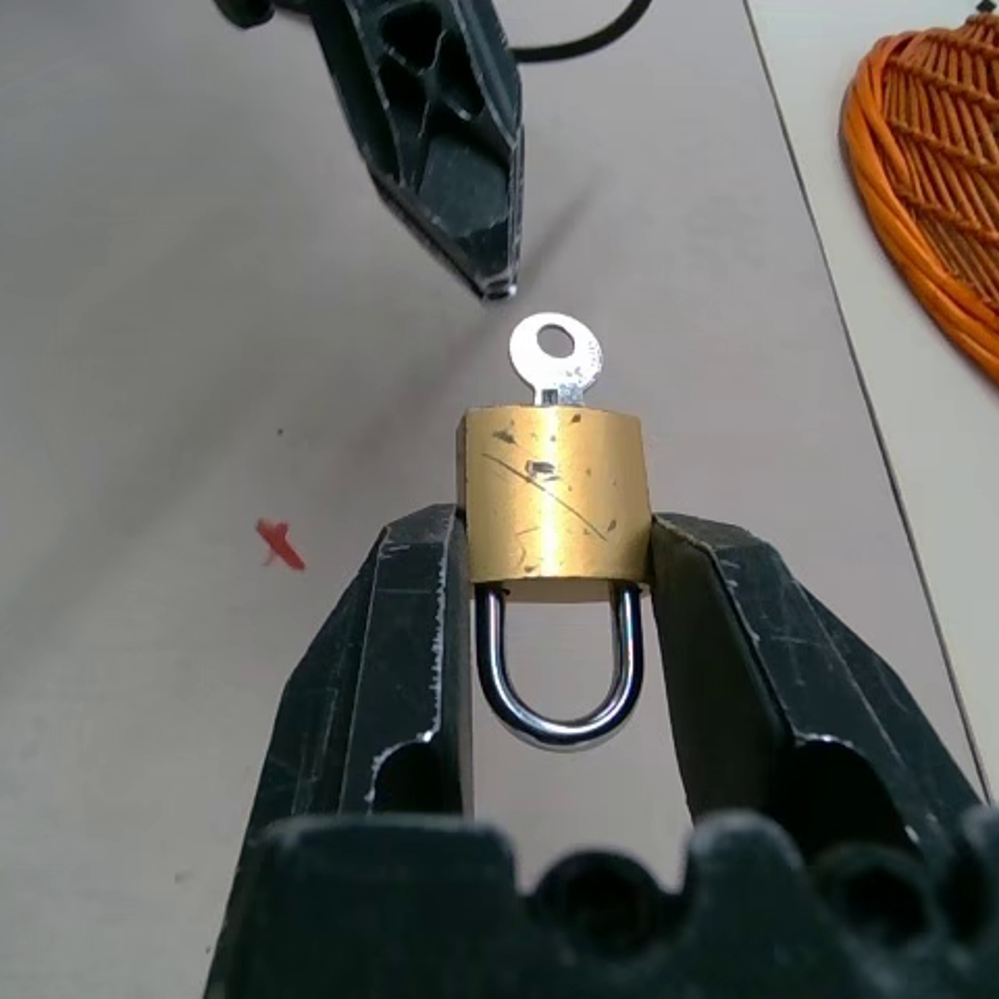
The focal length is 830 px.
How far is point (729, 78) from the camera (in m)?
0.392
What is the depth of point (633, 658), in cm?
10.4
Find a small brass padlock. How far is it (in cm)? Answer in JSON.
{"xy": [552, 473], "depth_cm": 10.4}
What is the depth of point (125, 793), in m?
0.167
